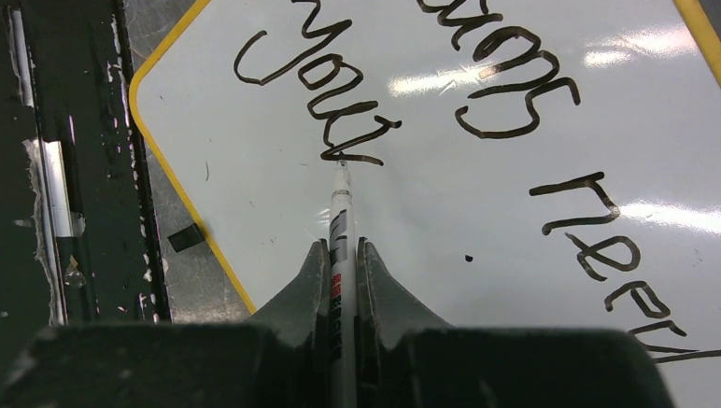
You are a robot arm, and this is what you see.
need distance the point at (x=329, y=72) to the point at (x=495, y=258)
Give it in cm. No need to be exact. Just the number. 13
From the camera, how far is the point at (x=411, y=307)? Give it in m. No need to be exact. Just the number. 0.08
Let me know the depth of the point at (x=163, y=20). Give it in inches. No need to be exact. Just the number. 12
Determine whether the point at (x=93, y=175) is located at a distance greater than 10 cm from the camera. Yep
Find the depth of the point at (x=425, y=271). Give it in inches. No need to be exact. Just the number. 9
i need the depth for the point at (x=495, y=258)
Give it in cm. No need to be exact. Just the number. 21
